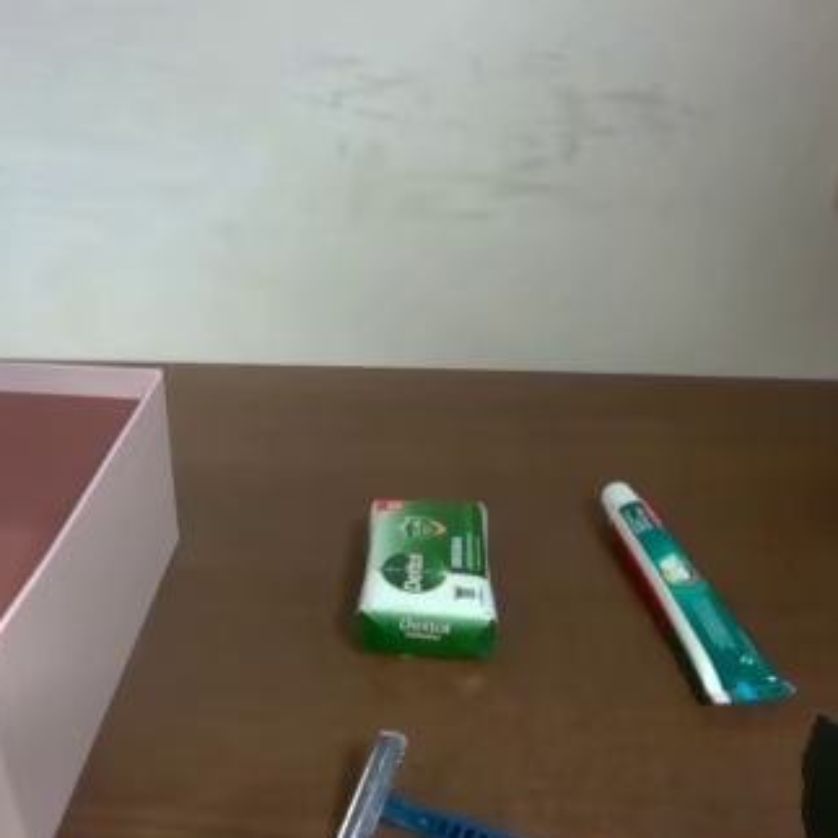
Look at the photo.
Prompt: how far the toothpaste tube @ (730, 665) from gripper fingers
I need it in millimetres.
Response: 291 millimeters

Prompt: sideways offset the green soap pack @ (429, 598) vs gripper
I need it in millimetres.
Response: 29 millimeters right

Prompt: How far must the jaws travel forward to reach the level of the green soap pack @ (429, 598)? I need it in millimetres.
Response: 222 millimeters

